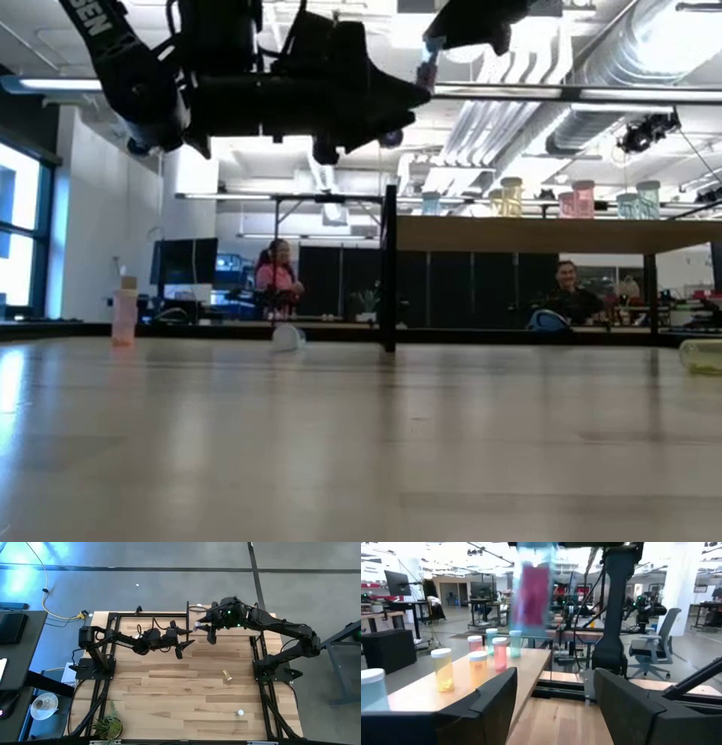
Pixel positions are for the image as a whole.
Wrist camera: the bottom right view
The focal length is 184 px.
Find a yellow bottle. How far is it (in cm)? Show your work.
Location: (443, 670)
Edge pixels: (440, 648), (444, 691)
Apparent size = √((444 - 440)² + (691 - 648)²) = 43 px
True size ≈ 6.5 cm
Depth = focal length · true size / apparent size = 184 · 6.5 / 43 = 27.8 cm
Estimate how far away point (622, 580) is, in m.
0.450
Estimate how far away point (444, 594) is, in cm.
489.9
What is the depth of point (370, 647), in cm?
234.1
